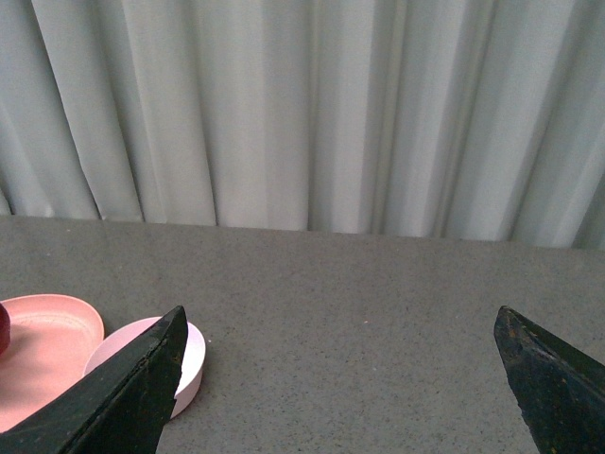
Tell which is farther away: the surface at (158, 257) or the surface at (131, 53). The surface at (158, 257)
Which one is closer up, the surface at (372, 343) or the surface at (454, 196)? The surface at (372, 343)
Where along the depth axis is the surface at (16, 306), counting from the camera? Roughly 19.4 inches
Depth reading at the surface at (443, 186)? Roughly 27.1 inches
